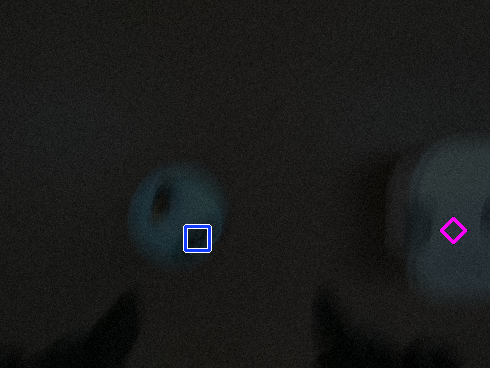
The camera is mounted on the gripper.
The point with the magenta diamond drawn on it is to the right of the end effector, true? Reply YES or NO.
YES.

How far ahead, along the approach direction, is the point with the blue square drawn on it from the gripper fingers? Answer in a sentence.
The fingertips would draw even with the point with the blue square drawn on it after a forward move of 0.390 meters.

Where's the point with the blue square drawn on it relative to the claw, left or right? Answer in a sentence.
In this image, the point with the blue square drawn on it sits on the gripper's left.

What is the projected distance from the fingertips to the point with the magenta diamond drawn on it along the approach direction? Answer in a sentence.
The forward distance from the fingertips along the approach axis to the point with the magenta diamond drawn on it is 0.268 meters.

